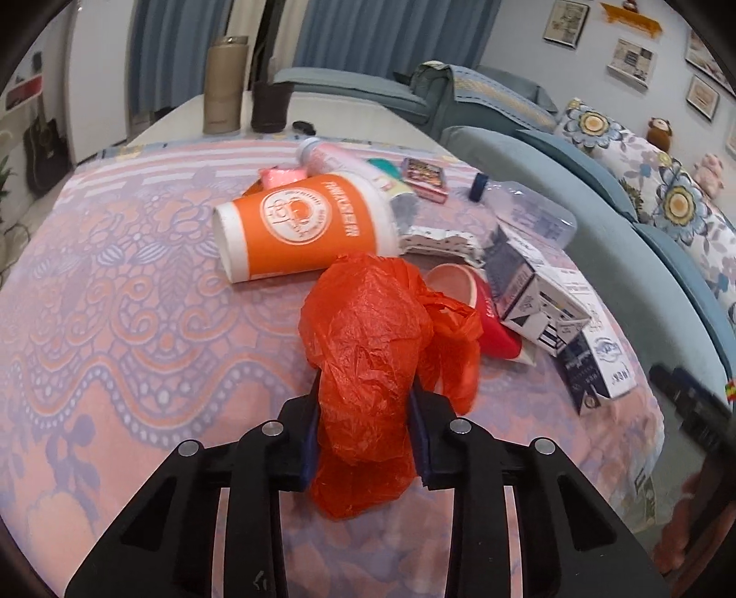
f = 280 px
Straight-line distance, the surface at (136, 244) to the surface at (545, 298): 11.8 in.
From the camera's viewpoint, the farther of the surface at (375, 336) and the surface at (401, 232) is the surface at (401, 232).
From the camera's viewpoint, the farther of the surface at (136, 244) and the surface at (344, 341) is the surface at (136, 244).
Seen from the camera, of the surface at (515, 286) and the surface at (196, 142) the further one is the surface at (196, 142).
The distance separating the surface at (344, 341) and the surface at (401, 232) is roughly 6.6 in.
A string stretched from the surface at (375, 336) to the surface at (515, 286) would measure 3.9 in.
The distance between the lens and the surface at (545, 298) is 5.5 in.
